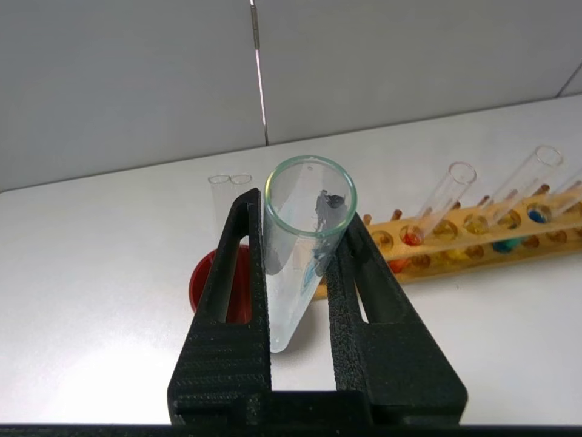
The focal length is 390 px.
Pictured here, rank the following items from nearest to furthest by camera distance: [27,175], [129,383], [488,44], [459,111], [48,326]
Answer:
[129,383]
[48,326]
[488,44]
[27,175]
[459,111]

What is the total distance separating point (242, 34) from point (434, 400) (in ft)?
1.251

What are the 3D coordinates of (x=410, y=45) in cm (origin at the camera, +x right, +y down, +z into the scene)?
(12.6, -18.5, 42.8)

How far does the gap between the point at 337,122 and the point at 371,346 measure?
460mm

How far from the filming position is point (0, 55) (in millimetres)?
343

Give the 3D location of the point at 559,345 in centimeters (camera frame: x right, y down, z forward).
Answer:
(26.0, 12.3, 40.3)

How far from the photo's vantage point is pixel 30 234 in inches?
18.46

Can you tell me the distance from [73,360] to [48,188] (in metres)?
0.242

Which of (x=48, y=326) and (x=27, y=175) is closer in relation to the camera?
(x=48, y=326)

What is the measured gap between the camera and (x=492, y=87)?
513 mm

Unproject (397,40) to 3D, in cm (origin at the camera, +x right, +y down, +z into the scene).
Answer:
(11.1, -18.7, 42.0)

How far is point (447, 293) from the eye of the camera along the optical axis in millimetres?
425

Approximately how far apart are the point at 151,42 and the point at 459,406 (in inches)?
15.54

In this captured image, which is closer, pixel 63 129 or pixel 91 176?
pixel 63 129

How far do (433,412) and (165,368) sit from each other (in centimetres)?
37.7

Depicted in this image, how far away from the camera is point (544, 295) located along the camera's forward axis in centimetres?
42.5

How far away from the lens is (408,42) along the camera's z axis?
1.393ft

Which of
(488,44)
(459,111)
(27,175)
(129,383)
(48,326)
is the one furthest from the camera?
(459,111)

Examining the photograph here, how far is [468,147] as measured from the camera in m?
0.516

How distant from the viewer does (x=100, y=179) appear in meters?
0.508

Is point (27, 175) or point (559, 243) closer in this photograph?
point (559, 243)

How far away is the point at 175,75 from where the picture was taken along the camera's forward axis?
0.402 m

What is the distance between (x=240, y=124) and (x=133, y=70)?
0.141 meters
